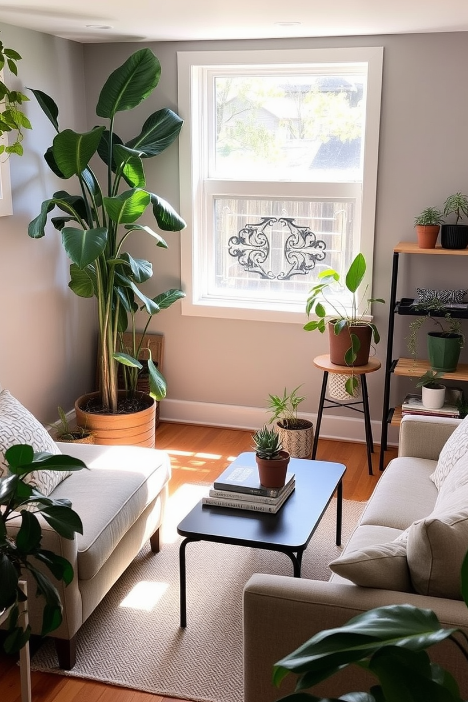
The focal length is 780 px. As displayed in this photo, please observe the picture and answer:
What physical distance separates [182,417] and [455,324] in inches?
72.6

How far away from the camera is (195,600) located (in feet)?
9.99

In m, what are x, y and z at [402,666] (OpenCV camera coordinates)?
(0.25, 0.46, 1.15)

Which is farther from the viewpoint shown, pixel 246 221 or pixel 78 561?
pixel 246 221

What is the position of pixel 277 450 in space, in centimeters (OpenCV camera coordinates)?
(17, 38, 297)

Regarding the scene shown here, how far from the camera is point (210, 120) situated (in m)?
4.60

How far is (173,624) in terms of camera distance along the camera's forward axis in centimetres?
288

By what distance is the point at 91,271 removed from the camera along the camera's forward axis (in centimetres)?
398

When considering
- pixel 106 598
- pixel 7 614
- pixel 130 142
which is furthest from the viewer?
pixel 130 142

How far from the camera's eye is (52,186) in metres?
4.31

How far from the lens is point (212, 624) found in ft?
9.48

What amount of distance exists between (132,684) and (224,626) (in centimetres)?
44

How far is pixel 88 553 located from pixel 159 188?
8.69ft

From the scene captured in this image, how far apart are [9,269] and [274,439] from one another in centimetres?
180

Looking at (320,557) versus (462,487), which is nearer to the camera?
(462,487)

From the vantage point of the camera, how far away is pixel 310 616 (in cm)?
199

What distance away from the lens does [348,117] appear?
4.36 m

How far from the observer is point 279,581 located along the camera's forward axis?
206 cm

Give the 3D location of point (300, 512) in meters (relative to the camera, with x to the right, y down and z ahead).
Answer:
(0.25, 0.60, 2.89)

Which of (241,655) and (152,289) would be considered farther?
(152,289)

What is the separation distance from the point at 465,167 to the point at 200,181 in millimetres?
1544

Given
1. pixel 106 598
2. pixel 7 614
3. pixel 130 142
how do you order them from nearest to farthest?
pixel 7 614
pixel 106 598
pixel 130 142

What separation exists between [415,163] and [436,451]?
1684 mm
